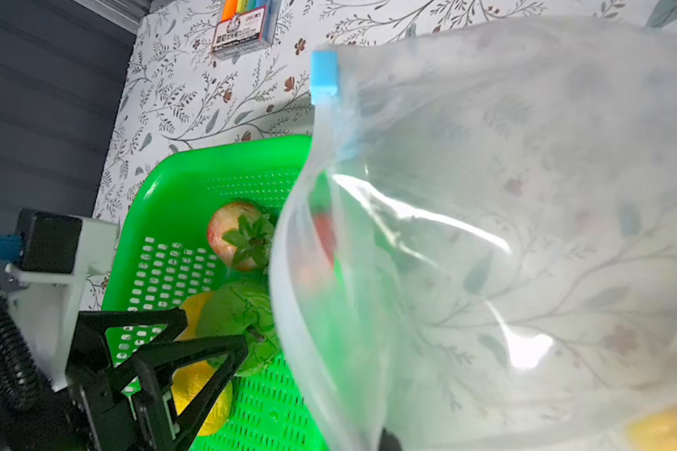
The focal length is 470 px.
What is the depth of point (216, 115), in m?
0.555
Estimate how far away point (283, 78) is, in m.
0.493
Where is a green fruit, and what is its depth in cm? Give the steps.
Pixel: (237, 313)
Edges: (213, 293), (275, 356)
Span in pixels = √((275 − 213)² + (356 − 293)²) = 88 px
True span ≈ 6.7 cm
Depth = focal length × true span ÷ span in pixels = 470 × 6.7 ÷ 88 = 35.8 cm
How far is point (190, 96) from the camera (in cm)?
60.2
